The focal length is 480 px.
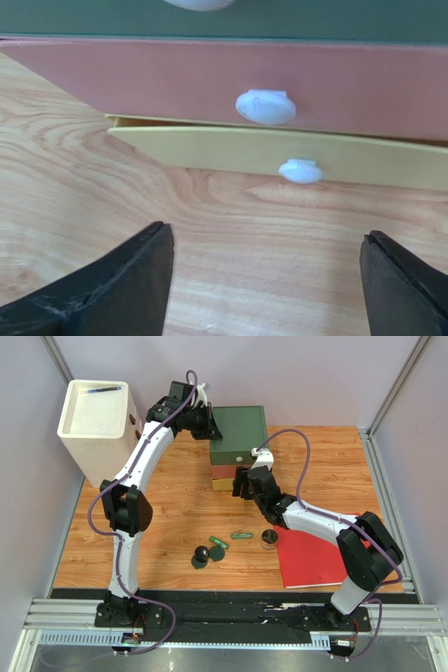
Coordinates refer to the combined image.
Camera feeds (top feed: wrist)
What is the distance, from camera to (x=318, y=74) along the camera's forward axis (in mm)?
142

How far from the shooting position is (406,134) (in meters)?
0.18

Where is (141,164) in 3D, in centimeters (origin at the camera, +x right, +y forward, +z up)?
(-5.1, 31.0, 0.2)

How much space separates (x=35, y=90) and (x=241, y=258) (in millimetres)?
197

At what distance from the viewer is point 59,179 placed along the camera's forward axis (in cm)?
32.6

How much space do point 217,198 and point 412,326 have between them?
19.9cm

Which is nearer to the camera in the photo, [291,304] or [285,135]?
[285,135]

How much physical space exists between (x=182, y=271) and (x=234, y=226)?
41 millimetres

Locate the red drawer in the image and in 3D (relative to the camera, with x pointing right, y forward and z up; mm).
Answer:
(379,90), at (49, 146, 24)

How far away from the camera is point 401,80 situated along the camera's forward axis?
0.14 m

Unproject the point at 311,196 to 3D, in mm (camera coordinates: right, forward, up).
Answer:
(51, 268, -16)

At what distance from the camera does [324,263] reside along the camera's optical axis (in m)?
0.26

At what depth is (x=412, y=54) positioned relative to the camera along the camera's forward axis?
0.12 m

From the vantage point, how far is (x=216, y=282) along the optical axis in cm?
27.2

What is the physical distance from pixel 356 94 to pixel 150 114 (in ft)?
0.31

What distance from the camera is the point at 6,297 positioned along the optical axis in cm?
31.4

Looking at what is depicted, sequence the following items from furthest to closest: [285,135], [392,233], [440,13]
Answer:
1. [392,233]
2. [285,135]
3. [440,13]

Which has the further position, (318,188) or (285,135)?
(318,188)

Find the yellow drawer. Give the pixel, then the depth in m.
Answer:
[379, 159], 0.209 m
